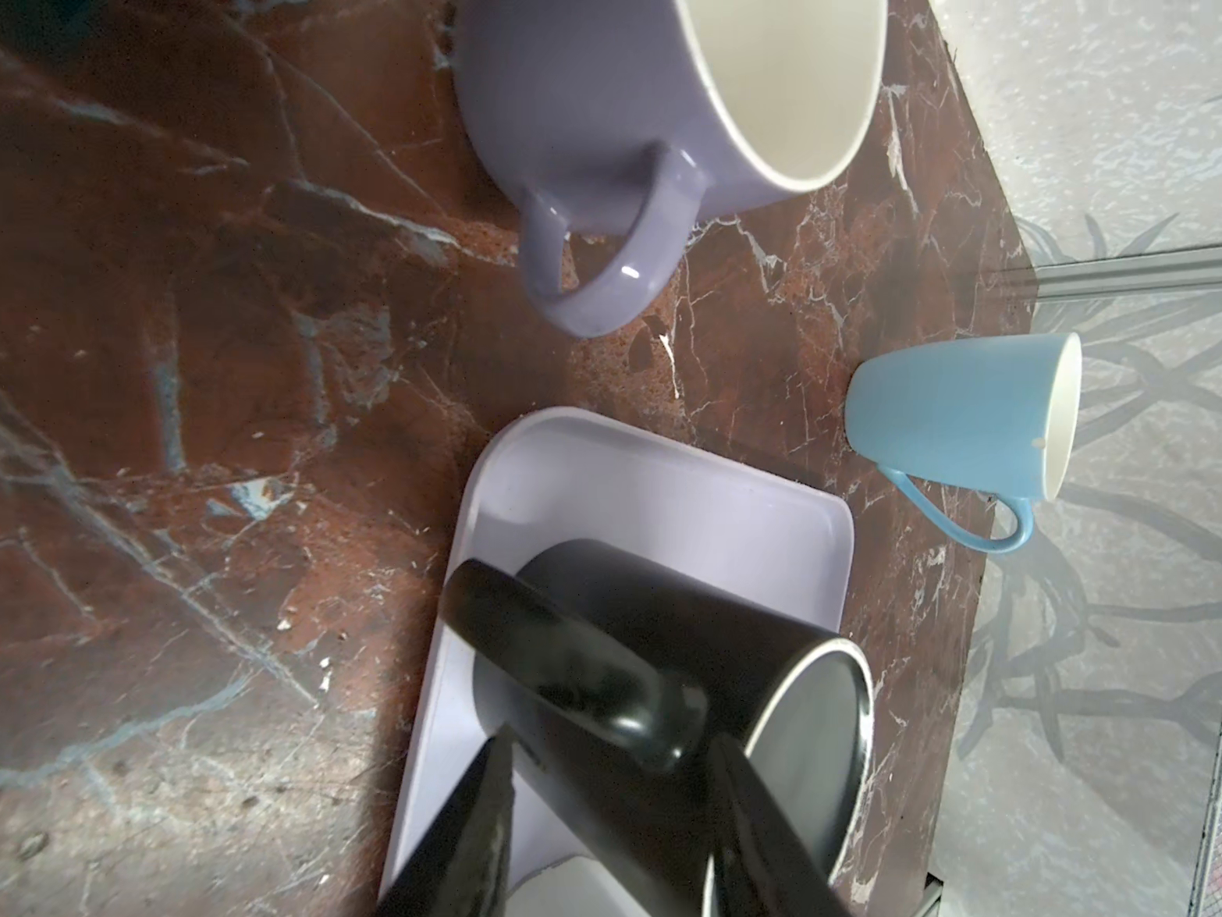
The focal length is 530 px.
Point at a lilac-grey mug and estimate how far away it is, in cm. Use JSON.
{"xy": [651, 115], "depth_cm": 10.5}
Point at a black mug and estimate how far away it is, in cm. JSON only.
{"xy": [626, 661], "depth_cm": 10.2}
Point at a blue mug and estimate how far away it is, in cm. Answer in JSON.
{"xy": [959, 411], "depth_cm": 27.9}
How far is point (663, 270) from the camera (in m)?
0.12
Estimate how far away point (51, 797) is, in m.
0.11
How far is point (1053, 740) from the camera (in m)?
0.61
